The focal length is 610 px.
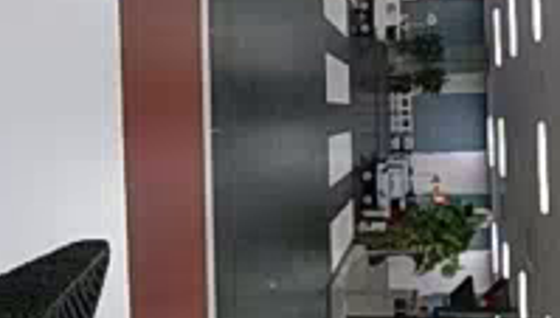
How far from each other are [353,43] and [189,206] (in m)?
6.08

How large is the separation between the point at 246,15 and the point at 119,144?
3393mm

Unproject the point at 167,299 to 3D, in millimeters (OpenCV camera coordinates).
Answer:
(-486, 614, 2861)

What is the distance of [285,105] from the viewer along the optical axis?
4805mm

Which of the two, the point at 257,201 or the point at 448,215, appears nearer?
the point at 257,201

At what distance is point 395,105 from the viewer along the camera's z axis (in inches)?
380.04

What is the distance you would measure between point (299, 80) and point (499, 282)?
307.0cm

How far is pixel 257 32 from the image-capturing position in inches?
160.91

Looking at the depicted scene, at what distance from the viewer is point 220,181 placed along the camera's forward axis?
3.46m

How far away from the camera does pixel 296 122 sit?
523.6 centimetres

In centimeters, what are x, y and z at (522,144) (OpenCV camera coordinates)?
(329.8, -18.3, 803.9)

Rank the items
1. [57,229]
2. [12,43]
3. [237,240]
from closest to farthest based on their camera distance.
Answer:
1. [12,43]
2. [57,229]
3. [237,240]

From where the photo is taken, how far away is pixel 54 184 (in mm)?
499

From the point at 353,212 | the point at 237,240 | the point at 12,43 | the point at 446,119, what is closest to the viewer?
the point at 12,43

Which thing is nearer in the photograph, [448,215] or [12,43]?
[12,43]

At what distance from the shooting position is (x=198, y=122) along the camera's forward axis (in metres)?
3.13

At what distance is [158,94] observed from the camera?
106.58 inches

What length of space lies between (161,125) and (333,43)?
4577 millimetres

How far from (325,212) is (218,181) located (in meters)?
3.06

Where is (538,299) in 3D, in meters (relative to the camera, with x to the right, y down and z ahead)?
(3.462, 1.877, 8.050)

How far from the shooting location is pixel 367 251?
866.1 cm

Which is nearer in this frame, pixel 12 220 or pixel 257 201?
pixel 12 220

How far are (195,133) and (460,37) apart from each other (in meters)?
7.20
